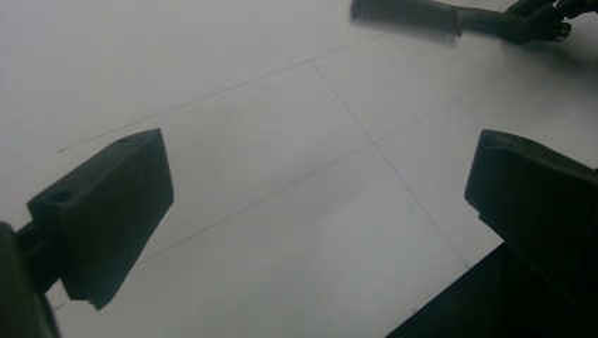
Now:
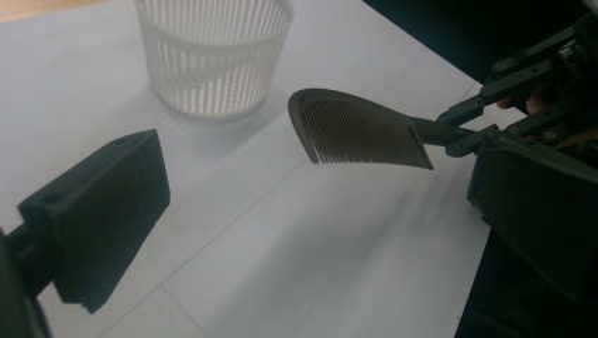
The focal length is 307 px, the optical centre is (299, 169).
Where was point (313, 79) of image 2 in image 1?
out of view
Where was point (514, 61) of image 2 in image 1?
moved
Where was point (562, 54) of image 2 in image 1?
moved
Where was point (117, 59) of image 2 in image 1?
out of view
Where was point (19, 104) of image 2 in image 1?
out of view
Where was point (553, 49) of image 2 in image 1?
moved
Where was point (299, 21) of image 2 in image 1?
out of view
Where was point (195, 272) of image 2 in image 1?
[337, 60]
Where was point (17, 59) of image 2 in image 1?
out of view
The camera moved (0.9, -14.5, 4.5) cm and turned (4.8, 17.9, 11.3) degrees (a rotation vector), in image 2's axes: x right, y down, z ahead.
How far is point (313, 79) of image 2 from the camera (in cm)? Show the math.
Match in image 1: out of view, so can't triangulate
Estimated depth ≈ 39.0 cm
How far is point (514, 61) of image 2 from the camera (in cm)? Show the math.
Match in image 1: it moved, so can't triangulate
Estimated depth ≈ 24.0 cm
